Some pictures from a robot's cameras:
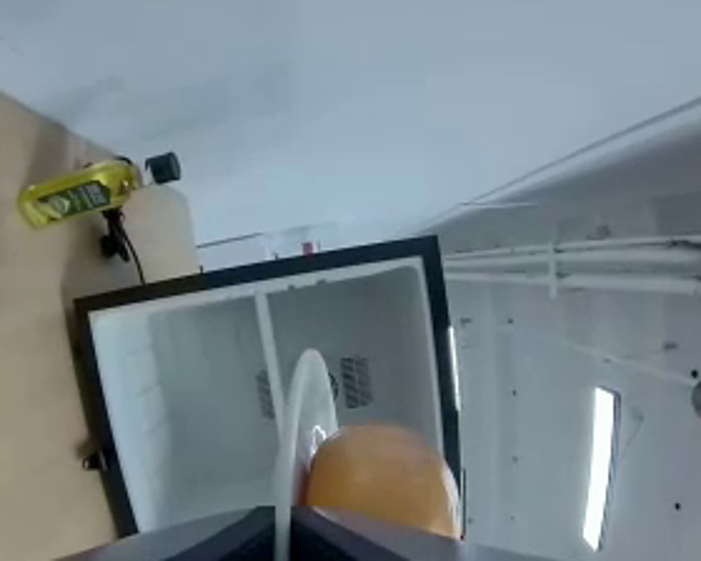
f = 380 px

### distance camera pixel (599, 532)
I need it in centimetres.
I'd estimate 200.0 centimetres.

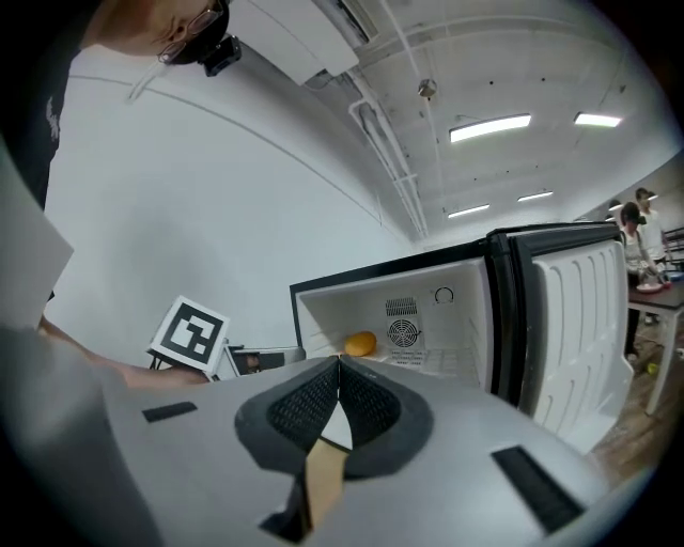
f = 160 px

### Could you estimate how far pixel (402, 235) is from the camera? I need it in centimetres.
Somewhere near 331.0 centimetres.

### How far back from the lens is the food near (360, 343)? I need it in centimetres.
I'd say 38.5 centimetres.

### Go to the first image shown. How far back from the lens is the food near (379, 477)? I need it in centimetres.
I'd say 11.1 centimetres.

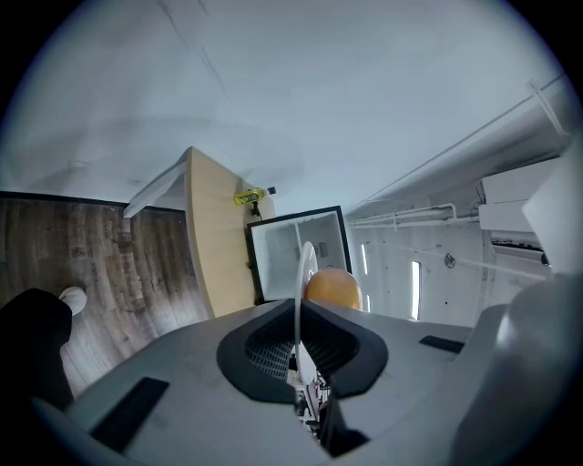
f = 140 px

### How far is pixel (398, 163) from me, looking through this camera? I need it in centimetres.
I'd say 76.5 centimetres.

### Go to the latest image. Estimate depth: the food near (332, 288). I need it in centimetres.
That's 11.2 centimetres.

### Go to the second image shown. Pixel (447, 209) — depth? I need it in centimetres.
About 356.0 centimetres.

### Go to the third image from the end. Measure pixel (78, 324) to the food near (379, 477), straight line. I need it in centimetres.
I'd say 42.5 centimetres.

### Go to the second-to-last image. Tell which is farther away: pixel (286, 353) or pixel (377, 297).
The farther one is pixel (377, 297).

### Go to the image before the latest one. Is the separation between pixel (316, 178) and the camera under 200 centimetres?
Yes

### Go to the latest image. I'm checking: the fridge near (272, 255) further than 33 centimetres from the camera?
Yes

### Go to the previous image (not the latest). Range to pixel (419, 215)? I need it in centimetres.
I'd say 321.6 centimetres.

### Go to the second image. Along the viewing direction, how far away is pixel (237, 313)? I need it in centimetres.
Depth: 49.2 centimetres.

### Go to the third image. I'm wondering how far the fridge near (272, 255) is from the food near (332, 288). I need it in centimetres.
I get 70.4 centimetres.

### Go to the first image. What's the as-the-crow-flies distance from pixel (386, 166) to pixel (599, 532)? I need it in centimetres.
I get 260.5 centimetres.

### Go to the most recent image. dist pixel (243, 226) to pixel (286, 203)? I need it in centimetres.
Estimated: 92.2 centimetres.

